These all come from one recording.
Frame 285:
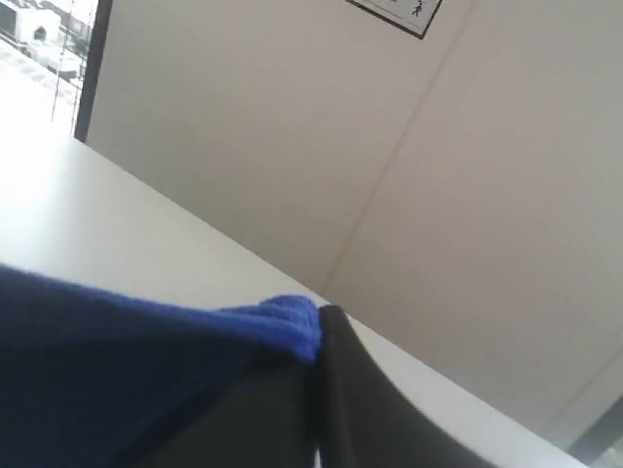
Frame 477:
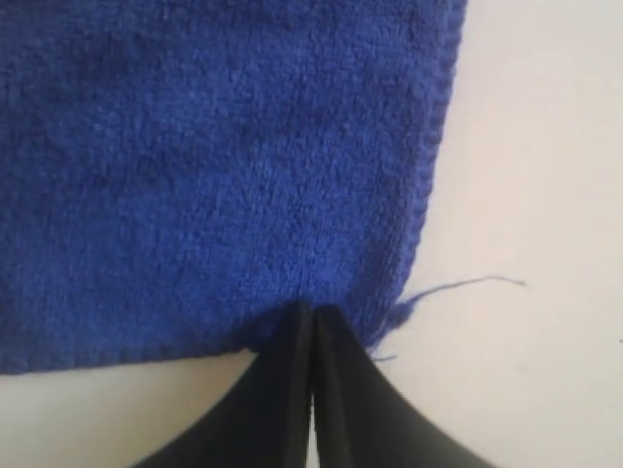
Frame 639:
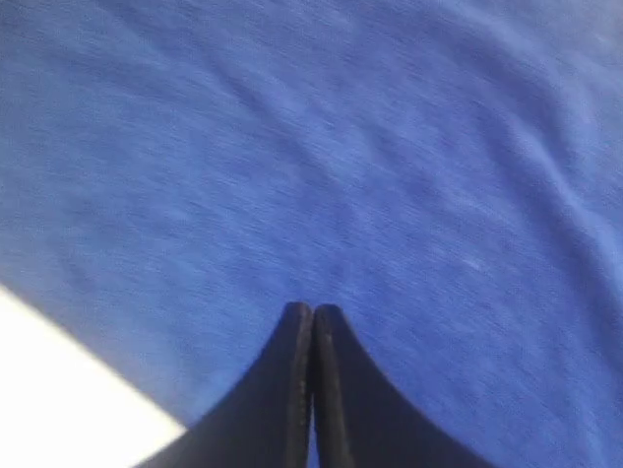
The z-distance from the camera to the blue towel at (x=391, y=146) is 20.4 cm.
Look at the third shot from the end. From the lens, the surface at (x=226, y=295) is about 69.5 cm away.
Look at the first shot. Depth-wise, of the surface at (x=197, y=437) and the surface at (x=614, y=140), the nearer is the surface at (x=197, y=437).
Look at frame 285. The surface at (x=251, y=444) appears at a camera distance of 6.4 cm.
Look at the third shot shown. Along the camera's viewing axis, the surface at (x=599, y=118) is 22.6 cm out.
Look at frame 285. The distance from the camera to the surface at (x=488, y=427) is 68.2 cm.
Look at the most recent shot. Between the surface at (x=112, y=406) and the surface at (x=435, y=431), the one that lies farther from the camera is the surface at (x=112, y=406).
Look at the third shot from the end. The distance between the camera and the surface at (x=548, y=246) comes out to 94.9 cm.
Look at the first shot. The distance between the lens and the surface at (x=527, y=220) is 95.0 cm.
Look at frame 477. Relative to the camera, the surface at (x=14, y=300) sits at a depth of 10.6 cm.
